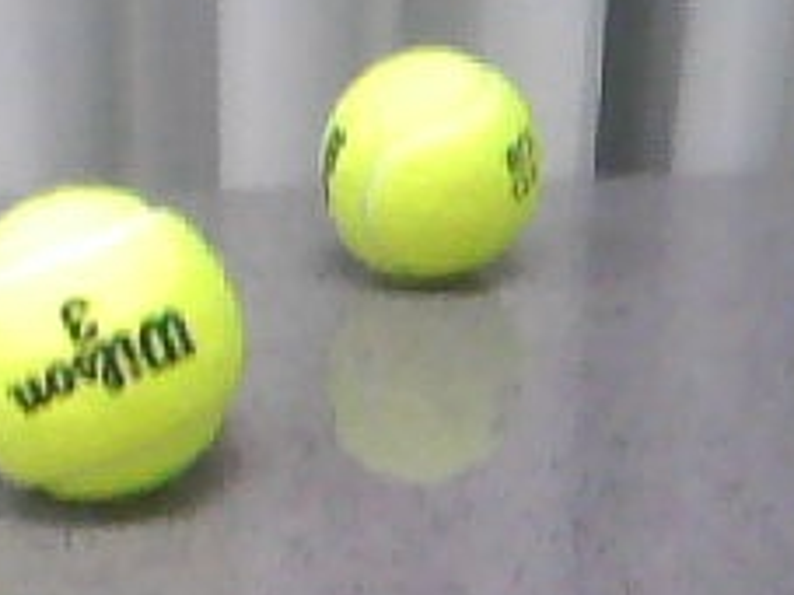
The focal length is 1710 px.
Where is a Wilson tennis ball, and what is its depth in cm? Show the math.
Location: (428, 138)
Edge pixels: (431, 47), (431, 278)
Apparent size = 278 - 47 = 231 px
Actual size: about 7.1 cm
Distance = focal length * actual size / apparent size = 1710 * 7.1 / 231 = 52.6 cm
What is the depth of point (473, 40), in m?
0.66
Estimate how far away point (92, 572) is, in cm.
36.7
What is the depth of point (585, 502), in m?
0.39
